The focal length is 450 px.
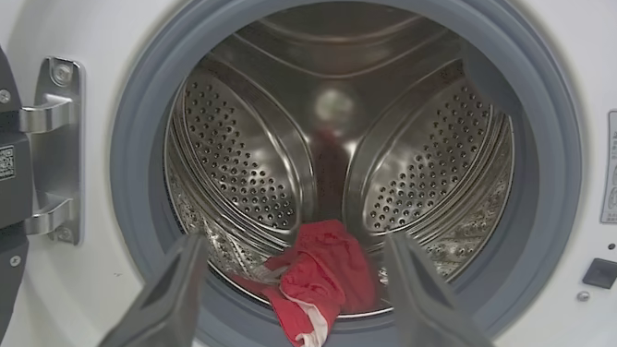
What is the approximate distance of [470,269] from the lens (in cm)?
40.6

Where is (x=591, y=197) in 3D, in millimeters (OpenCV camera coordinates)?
(200, 17, 324)

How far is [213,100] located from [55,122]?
42.4 centimetres

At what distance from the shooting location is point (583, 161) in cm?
31.8

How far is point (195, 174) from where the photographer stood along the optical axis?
2.471ft

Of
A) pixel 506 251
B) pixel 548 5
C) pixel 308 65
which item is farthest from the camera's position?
pixel 308 65

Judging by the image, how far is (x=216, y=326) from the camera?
1.259 ft

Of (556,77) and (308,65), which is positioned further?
(308,65)

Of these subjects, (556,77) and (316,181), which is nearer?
(556,77)

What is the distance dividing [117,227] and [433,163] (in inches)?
20.62

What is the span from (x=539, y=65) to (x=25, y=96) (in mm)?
340

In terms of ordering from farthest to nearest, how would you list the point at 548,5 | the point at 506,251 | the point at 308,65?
the point at 308,65
the point at 506,251
the point at 548,5

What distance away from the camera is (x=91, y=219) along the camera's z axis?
1.172ft

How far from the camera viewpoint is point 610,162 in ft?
1.033

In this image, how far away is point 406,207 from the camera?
767mm

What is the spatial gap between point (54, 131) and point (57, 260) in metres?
0.114

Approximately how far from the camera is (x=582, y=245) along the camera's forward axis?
337 millimetres

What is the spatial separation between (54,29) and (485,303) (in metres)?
0.373

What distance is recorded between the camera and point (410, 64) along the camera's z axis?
2.243 feet

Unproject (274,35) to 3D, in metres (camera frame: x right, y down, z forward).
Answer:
(-0.050, -0.197, 0.678)

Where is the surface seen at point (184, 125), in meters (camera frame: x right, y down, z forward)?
(-0.197, -0.074, 0.731)

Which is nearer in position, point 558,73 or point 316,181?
point 558,73

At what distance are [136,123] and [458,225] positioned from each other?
0.535 m
